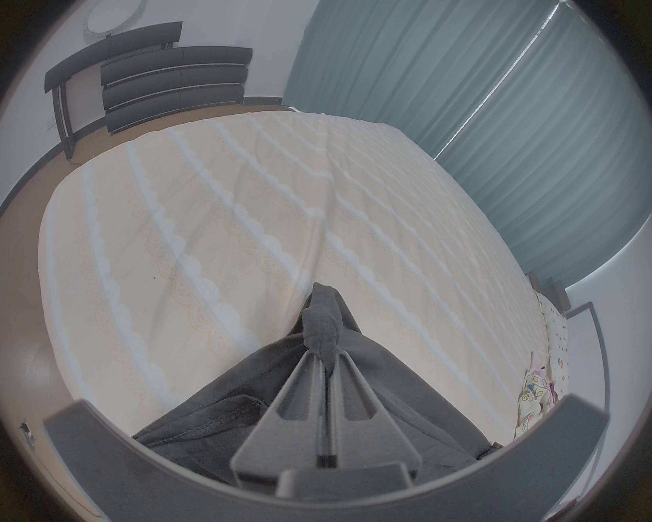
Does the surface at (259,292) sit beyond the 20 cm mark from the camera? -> No
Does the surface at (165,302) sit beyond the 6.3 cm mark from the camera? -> Yes
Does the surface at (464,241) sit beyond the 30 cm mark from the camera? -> Yes
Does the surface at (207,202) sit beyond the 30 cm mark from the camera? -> No
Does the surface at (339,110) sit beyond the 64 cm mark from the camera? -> Yes
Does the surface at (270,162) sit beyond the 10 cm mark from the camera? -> Yes
